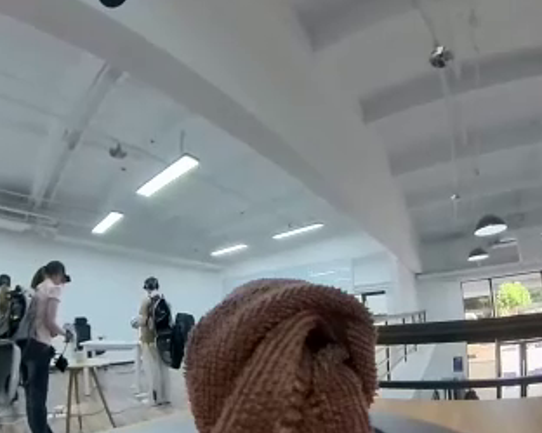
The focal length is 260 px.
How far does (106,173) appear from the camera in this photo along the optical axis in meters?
4.640

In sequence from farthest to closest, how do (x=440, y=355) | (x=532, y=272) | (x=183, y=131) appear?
(x=440, y=355) > (x=532, y=272) > (x=183, y=131)

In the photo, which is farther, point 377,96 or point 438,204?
point 438,204

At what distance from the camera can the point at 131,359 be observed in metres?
5.056

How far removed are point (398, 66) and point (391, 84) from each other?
0.968ft

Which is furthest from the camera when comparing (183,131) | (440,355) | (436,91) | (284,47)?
(440,355)

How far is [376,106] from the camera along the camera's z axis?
11.644 feet

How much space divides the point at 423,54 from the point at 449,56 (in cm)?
114.5

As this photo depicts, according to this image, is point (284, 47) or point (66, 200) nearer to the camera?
point (284, 47)

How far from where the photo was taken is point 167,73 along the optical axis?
123.1cm

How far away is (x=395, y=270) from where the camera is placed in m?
5.888

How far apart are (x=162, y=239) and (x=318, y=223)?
4.299m

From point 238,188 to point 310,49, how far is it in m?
3.357

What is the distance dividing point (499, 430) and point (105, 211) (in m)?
7.269

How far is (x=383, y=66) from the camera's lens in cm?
294.0

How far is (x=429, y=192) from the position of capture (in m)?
5.279

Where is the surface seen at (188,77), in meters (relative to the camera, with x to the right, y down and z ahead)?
(-0.411, -0.701, 1.269)

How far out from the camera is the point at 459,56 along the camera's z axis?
2.535 meters

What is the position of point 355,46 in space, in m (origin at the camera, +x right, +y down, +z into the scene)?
(0.885, -1.925, 2.692)

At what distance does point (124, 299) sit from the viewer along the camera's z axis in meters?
6.452

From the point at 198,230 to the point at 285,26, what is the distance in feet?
19.356

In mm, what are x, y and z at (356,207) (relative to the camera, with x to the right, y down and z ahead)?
(975, -117, 2931)

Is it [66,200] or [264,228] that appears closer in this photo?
[66,200]
